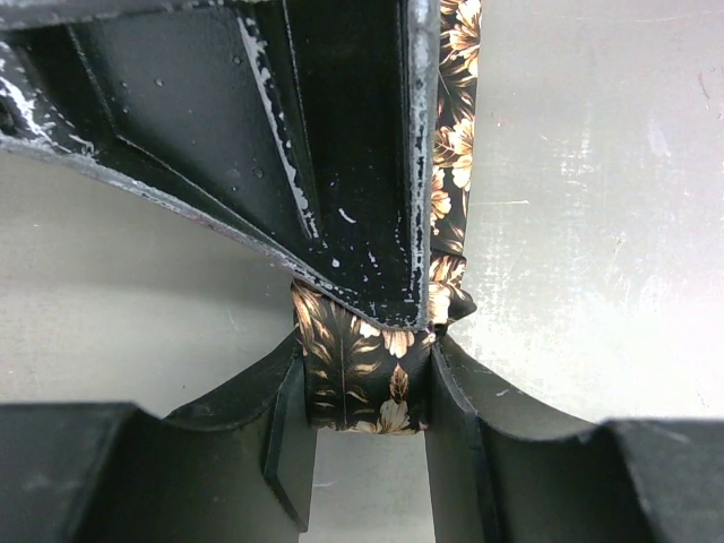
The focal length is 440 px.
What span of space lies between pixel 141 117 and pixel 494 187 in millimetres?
112

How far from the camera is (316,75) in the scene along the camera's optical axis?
7.1 centimetres

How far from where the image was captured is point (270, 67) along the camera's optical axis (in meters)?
0.069

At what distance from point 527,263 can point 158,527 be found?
0.134 metres

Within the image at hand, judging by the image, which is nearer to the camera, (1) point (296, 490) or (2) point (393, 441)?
(1) point (296, 490)

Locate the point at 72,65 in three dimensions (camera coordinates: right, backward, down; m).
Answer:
(-0.046, -0.067, -0.032)

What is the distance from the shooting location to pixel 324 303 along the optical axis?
0.110 meters

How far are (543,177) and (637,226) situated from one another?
36mm

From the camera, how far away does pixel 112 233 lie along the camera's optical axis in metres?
0.153

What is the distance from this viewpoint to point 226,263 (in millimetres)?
153

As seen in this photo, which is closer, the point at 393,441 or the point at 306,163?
the point at 306,163

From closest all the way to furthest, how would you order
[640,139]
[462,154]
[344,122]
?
1. [344,122]
2. [462,154]
3. [640,139]

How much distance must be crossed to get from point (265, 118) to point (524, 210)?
104 mm

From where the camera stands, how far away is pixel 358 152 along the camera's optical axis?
80 mm

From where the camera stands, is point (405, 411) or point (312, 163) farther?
point (405, 411)

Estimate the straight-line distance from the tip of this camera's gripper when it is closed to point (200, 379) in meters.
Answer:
0.062

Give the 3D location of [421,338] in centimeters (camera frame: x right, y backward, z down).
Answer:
(1.3, -11.0, 1.7)

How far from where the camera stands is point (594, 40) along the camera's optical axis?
15.0 centimetres

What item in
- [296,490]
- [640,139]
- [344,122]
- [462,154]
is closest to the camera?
[344,122]

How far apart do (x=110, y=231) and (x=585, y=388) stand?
17.3cm

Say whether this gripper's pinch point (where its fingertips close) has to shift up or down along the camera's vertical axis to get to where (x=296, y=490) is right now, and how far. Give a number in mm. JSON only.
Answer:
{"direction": "down", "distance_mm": 29}

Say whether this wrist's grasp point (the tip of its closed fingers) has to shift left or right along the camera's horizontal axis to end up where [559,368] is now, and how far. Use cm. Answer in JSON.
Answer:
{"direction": "right", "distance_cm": 6.5}

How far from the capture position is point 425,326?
0.359 ft

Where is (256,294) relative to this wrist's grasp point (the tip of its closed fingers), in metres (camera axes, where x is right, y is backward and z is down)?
(-0.039, -0.003, -0.011)

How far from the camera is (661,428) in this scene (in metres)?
0.033

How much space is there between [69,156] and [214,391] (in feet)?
0.159

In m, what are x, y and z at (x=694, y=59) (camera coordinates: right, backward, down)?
(0.112, -0.150, -0.073)
